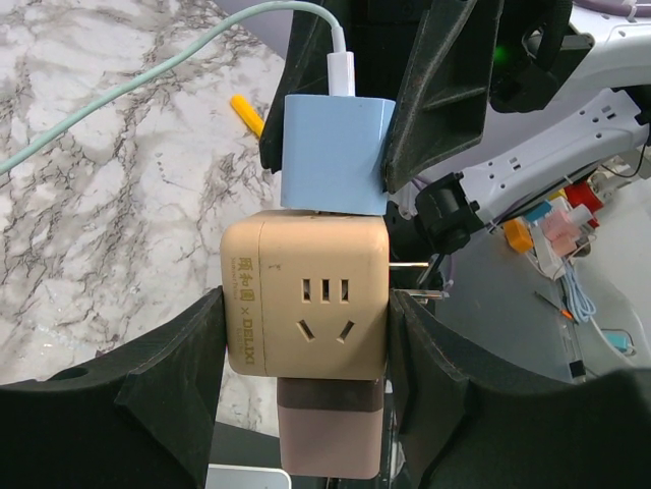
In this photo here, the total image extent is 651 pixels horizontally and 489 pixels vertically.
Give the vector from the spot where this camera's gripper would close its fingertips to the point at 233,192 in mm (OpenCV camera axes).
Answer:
(-107, -87, 327)

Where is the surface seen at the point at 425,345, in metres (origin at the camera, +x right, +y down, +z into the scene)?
(0.024, 0.024, 0.097)

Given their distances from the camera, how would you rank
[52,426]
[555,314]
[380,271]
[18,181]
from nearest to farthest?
[52,426] → [380,271] → [18,181] → [555,314]

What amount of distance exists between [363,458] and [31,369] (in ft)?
0.840

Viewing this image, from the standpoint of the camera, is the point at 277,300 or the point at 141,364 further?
the point at 277,300

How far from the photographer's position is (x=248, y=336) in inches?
5.33

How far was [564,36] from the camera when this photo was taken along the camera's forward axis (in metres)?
0.271

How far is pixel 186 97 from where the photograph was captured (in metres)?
0.508

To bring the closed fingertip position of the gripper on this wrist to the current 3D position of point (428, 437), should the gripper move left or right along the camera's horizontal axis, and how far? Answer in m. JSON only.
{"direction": "right", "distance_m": 0.031}

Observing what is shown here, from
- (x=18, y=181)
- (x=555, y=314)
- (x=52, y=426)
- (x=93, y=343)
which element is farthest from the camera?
(x=555, y=314)

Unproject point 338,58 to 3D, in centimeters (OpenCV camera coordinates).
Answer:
(0.3, -7.0, 14.6)

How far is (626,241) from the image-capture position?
2.027 meters

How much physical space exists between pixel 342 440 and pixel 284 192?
9.6cm

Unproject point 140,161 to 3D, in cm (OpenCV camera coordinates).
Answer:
(-19.8, -9.3, 41.7)

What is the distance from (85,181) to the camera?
1.211 feet

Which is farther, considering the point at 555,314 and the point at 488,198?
the point at 555,314

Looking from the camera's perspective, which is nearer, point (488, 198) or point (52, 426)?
point (52, 426)

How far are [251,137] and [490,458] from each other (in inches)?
21.06

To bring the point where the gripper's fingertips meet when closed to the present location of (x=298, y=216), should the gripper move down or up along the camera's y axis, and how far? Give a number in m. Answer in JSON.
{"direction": "up", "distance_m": 0.031}

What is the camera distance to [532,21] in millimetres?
253

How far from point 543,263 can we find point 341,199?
94.3cm

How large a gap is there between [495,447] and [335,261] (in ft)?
0.256

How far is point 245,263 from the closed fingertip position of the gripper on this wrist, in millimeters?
30

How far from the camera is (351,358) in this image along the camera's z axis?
0.135 meters

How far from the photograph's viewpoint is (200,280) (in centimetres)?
39.2

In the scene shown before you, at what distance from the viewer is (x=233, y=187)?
479 millimetres

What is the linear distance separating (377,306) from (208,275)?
0.301m
